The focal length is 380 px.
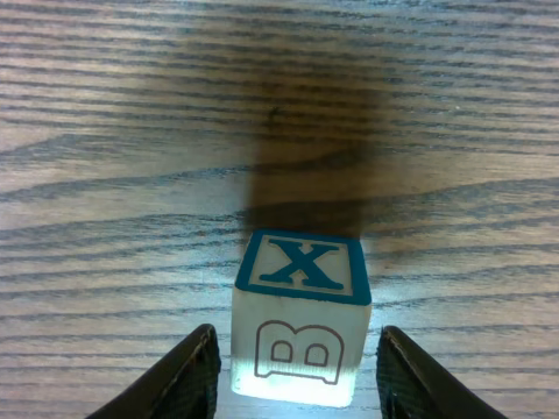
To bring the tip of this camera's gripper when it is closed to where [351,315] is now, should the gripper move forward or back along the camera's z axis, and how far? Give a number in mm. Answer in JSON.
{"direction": "back", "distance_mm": 17}

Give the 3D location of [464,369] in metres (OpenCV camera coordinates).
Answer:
(0.059, 0.051, 0.118)

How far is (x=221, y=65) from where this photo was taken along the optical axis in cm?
9.0

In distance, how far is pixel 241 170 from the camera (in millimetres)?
99

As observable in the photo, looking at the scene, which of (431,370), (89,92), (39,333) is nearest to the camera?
(431,370)

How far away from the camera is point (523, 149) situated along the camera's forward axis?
0.089 m

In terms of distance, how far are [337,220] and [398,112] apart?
0.032 metres

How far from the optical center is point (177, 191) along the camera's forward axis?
0.104 meters

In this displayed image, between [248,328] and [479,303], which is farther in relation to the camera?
[479,303]

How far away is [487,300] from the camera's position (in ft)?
0.351

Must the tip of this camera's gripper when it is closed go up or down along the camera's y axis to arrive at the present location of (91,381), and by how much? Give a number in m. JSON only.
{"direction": "down", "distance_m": 0.027}

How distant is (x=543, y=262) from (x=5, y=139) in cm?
14.9

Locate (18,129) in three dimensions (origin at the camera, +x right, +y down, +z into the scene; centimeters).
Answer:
(-6.9, -2.1, 10.1)

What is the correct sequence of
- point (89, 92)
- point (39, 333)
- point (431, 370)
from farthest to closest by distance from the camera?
1. point (39, 333)
2. point (89, 92)
3. point (431, 370)

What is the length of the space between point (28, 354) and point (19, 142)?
77 mm

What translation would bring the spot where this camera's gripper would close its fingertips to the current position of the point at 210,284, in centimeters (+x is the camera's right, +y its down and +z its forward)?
(-2.5, -1.2, 2.0)

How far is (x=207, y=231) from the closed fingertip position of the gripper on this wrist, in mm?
39

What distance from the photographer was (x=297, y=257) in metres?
0.092

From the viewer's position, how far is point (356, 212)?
0.330 ft

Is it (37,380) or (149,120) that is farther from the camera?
(37,380)

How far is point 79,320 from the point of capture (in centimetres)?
12.6

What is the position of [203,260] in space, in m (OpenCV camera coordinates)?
(-0.022, 0.015, 0.111)

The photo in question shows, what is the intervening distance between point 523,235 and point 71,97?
123 millimetres

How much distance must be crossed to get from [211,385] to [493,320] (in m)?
0.083

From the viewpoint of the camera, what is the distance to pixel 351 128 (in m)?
0.092

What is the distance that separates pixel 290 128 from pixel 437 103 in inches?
1.40
